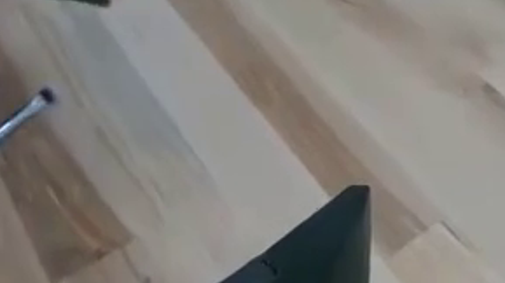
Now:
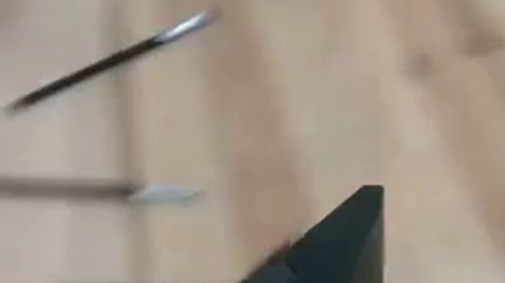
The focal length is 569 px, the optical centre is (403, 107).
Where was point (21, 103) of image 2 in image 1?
out of view
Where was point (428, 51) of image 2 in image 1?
out of view
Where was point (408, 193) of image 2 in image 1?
out of view
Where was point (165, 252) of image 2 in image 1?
out of view
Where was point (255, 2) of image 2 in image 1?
out of view
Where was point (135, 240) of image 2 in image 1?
out of view
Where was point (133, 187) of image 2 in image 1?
out of view
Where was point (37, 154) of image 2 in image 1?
out of view
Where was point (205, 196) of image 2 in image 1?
out of view
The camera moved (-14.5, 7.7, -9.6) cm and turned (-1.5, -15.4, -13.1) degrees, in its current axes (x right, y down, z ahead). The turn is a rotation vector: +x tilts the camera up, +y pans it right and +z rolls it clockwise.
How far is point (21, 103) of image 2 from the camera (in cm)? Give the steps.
In image 1: out of view, so can't triangulate
Estimated depth ~ 36.0 cm
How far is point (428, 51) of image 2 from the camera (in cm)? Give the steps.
In image 1: out of view, so can't triangulate
Estimated depth ~ 39.7 cm
